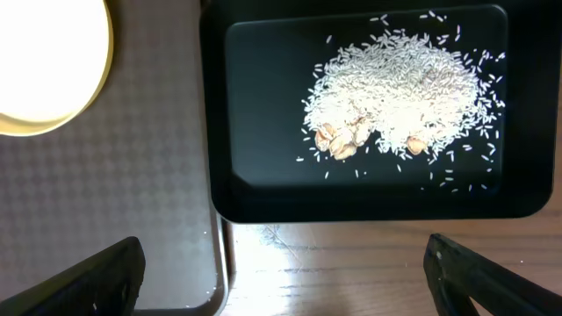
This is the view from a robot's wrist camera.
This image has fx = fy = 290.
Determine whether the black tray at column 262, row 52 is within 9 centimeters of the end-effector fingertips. no
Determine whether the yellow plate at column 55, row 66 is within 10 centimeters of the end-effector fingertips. no
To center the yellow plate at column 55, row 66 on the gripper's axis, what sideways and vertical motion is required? 21.8 centimeters left, then 3.7 centimeters up
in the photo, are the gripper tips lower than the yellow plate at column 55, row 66 yes
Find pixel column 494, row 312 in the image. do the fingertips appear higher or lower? higher
